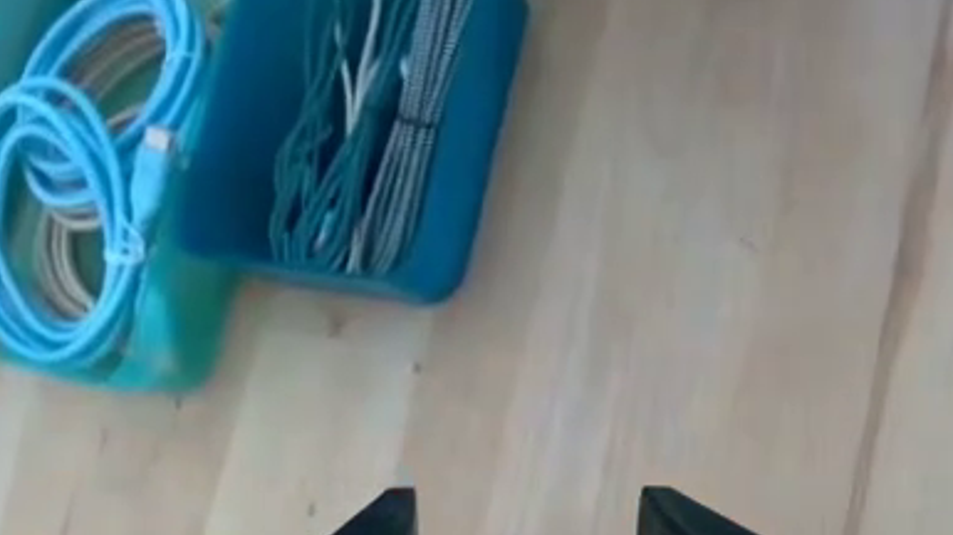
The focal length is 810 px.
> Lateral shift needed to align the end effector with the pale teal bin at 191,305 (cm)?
13.9 left
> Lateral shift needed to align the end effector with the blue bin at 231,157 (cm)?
11.7 left
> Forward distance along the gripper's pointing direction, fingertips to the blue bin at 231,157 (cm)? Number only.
30.5
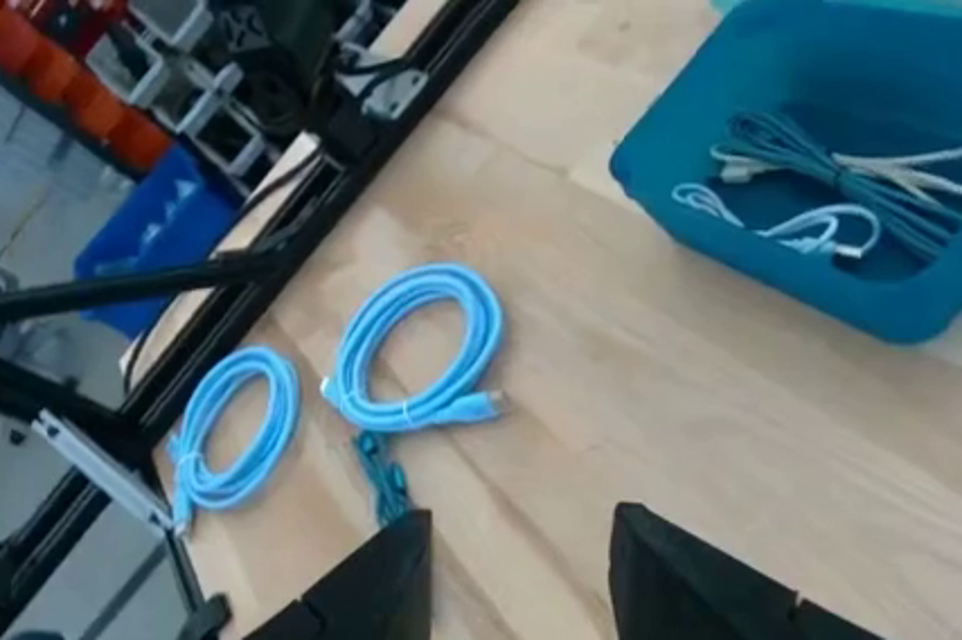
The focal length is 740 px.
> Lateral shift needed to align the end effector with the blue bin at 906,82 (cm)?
21.5 right
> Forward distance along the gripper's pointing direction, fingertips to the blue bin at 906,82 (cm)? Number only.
29.7
